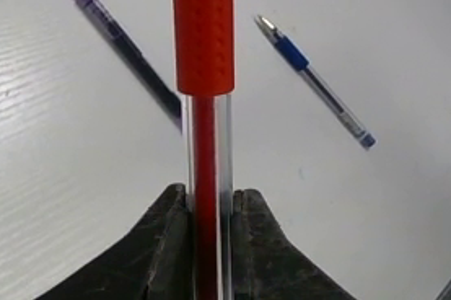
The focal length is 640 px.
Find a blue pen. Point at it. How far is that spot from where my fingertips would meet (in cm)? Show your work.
Where the fingertips would meet: pixel (213, 199), depth ≈ 14.9 cm
Blue pen: pixel (275, 38), depth ≈ 48.7 cm
Forward = object depth - fingertip depth = 48.7 - 14.9 = 33.8 cm
Right of the fingertips ≈ 3.4 cm
Down from the fingertips ≈ -8.6 cm
Distance = √(forward² + right² + down²) = √(33.8² + 3.4² + (-8.6)²) = 35.0 cm
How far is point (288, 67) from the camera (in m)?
0.489
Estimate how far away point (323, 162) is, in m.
0.473
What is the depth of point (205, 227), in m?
0.120
